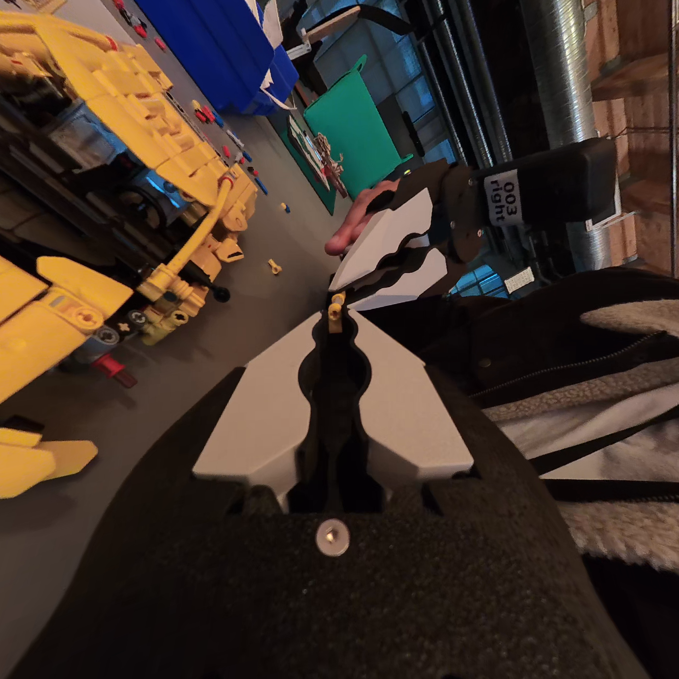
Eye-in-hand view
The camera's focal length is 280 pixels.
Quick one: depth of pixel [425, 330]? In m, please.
Pixel [425, 330] sits about 0.398 m away.
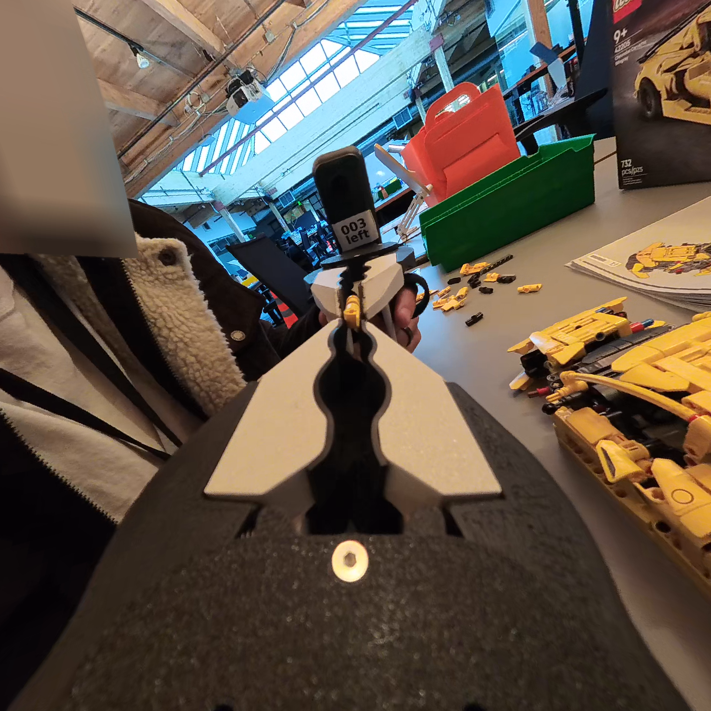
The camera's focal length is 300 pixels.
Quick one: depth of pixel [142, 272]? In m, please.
Pixel [142, 272] sits about 0.242 m away.
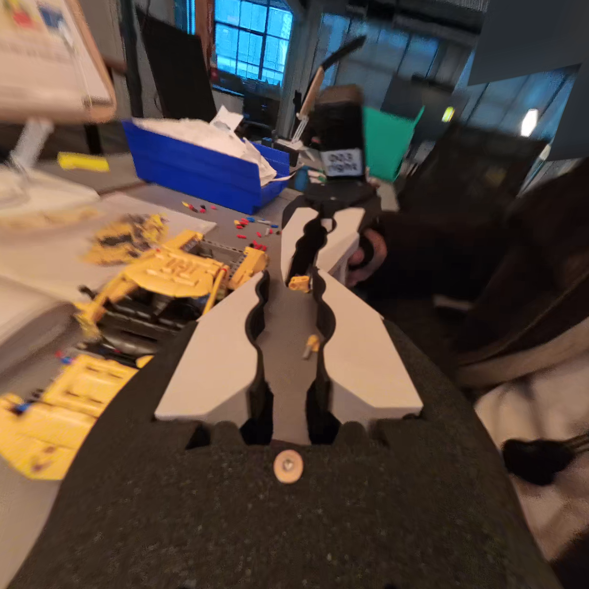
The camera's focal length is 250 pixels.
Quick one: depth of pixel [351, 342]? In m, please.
Pixel [351, 342] sits about 0.084 m away.
